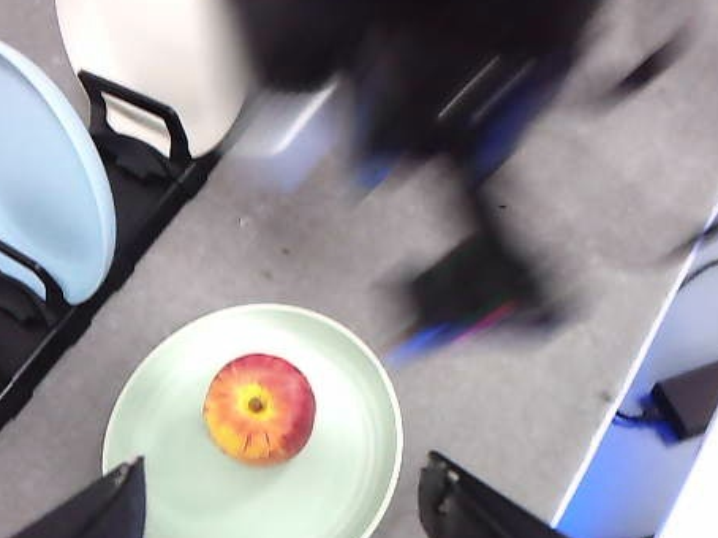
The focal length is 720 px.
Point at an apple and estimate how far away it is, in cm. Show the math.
Position in the image: (261, 402)
Opposite edges: (207, 392), (312, 427)
Size in the image = sqrt((312 - 207)^2 + (427 - 392)^2) = 111 px
Physical size: about 7.1 cm
Distance = focal length * physical size / size in the image = 720 * 7.1 / 111 = 46.1 cm
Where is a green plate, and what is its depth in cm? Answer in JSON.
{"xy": [239, 534], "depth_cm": 46.4}
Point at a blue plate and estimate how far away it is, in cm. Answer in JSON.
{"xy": [15, 165], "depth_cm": 53.8}
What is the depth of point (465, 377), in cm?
48.5
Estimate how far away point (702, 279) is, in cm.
131.1
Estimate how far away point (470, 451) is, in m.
0.46
